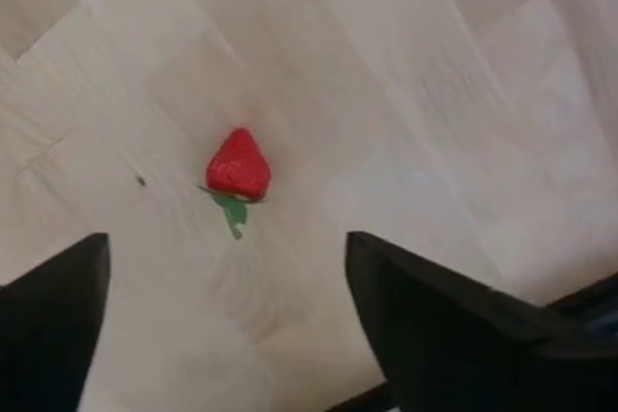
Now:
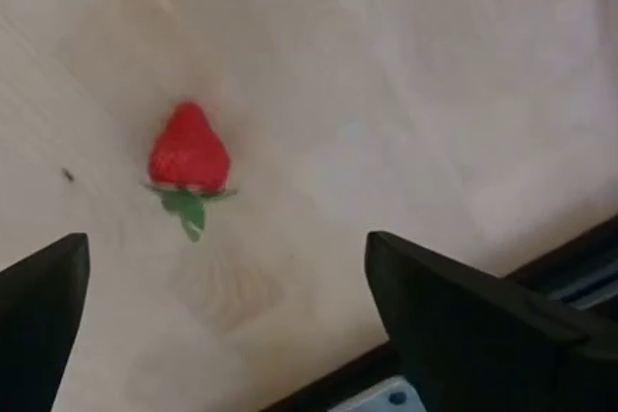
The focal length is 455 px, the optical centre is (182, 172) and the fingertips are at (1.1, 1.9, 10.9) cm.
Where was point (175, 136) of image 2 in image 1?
[229, 151]
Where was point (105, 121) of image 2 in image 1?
[176, 138]
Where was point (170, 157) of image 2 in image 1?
[223, 167]
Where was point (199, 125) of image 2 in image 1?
[249, 145]
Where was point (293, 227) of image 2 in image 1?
[323, 243]
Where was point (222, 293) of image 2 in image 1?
[257, 298]
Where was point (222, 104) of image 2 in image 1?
[269, 133]
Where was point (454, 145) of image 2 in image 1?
[466, 184]
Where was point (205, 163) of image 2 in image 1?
[251, 172]
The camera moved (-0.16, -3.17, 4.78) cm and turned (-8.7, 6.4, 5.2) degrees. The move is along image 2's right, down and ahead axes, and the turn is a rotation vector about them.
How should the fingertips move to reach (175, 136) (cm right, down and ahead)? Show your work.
In image 1: (229, 151)
Lens distortion: small
Corrected for the turn = (229, 151) rotated by (8.7, -6.4, -5.2) degrees = (173, 79)
Disparity in y = 79 - 136 = -57 px
Pixels from centre = 79 - 172 = -93 px
Depth = (focal length * move down - pixels from centre * move ahead) / disparity = (455 * (-3.17) - (-93) * 4.78) / (-57) = (-1442.35 - (-444.54)) / (-57) = -997.81 / (-57) = 17.5 cm
Right of the camera = (x - centre x) * depth / focal length = (175 - 182) * 17.5 / 455 = -0.3 cm
Down from the camera = (y - centre y) * depth / focal length = (136 - 172) * 17.5 / 455 = -1.4 cm
Offset = (right, down, depth) - fingertips = (-0.3, -1.4, 17.5) - (1.1, 1.9, 10.9) = (-1.4, -3.3, 6.6) cm
Between the fingers? no
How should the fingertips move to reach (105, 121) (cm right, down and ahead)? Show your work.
In image 1: (176, 138)
Lens distortion: small
Corrected for the turn = (176, 138) rotated by (8.7, -6.4, -5.2) degrees = (118, 70)
Disparity in y = 70 - 121 = -51 px
Pixels from centre = 70 - 172 = -102 px
Depth = (focal length * move down - pixels from centre * move ahead) / disparity = (455 * (-3.17) - (-102) * 4.78) / (-51) = (-1442.35 - (-487.56)) / (-51) = -954.79 / (-51) = 18.7 cm
Right of the camera = (x - centre x) * depth / focal length = (105 - 182) * 18.7 / 455 = -3.2 cm
Down from the camera = (y - centre y) * depth / focal length = (121 - 172) * 18.7 / 455 = -2.1 cm
Offset = (right, down, depth) - fingertips = (-3.2, -2.1, 18.7) - (1.1, 1.9, 10.9) = (-4.3, -4.0, 7.8) cm
Between the fingers? no
